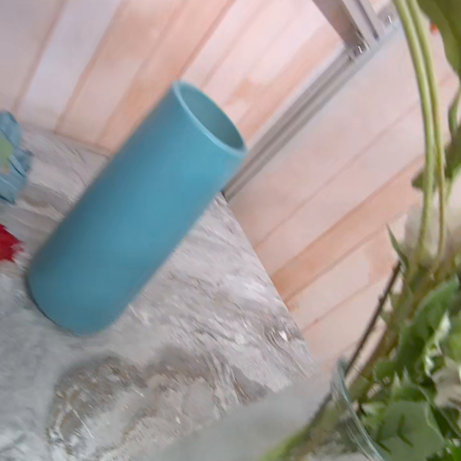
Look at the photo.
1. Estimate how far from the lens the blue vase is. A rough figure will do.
approx. 30 cm
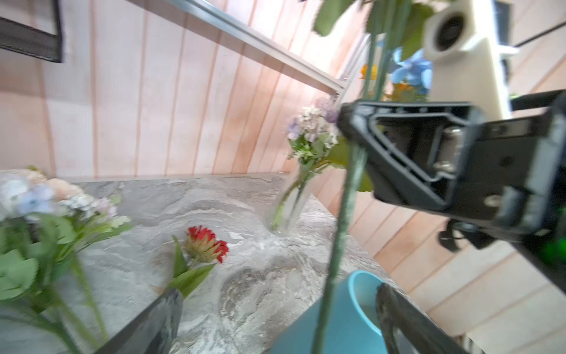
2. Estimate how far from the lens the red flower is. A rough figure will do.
approx. 36 cm
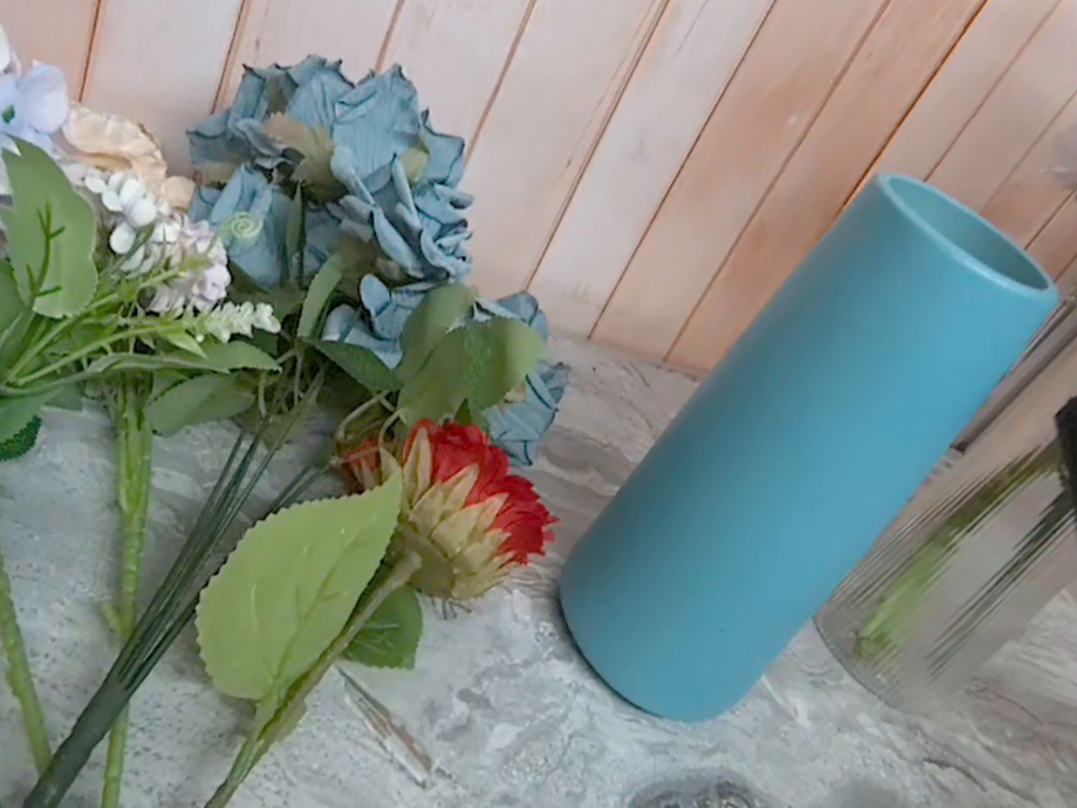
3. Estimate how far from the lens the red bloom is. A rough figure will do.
approx. 35 cm
